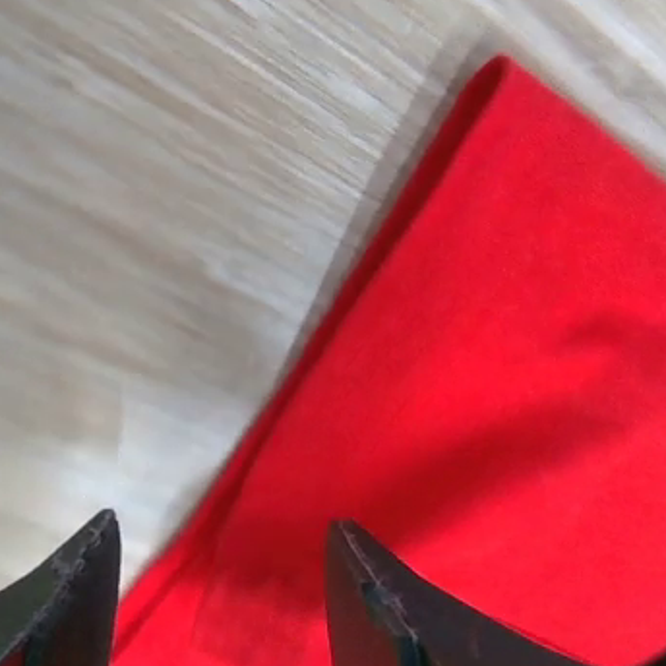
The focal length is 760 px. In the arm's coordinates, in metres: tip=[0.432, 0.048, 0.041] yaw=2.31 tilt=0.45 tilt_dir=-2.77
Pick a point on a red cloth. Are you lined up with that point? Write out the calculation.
Red cloth: pixel (587, 411)
Where the gripper would land: (207, 469)
Error right in the image: about 0.091 m
Error up in the image: about 0.009 m
Image right, in the arm's axes = (cos(yaw), sin(yaw)) = (cos(2.31), sin(2.31)) = (-0.674, 0.739)
Image up, in the arm's axes = (-sin(yaw), cos(yaw)) = (-0.739, -0.674)
Move = error right * image right + error up * image up = 0.091 * (-0.674, 0.739) + 0.009 * (-0.739, -0.674) = (-0.068, 0.061) m
Target = tip + move = (0.432, 0.048) + (-0.068, 0.061) = (0.364, 0.109) m
Distance to move = sqrt((-0.068)^2 + 0.061^2) = 0.091 m
Lined up (within 0.02 m)? 0.091 >= 0.02, so no
